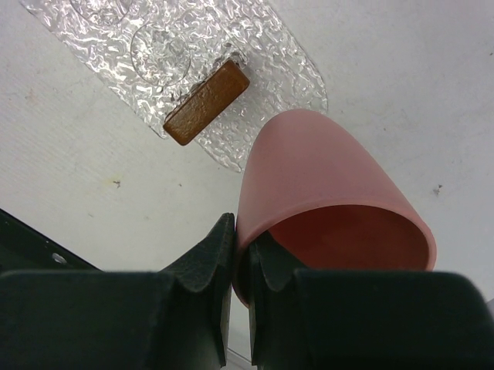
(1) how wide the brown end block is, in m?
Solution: 0.019 m
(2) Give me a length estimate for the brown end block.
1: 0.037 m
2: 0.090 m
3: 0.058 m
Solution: 3
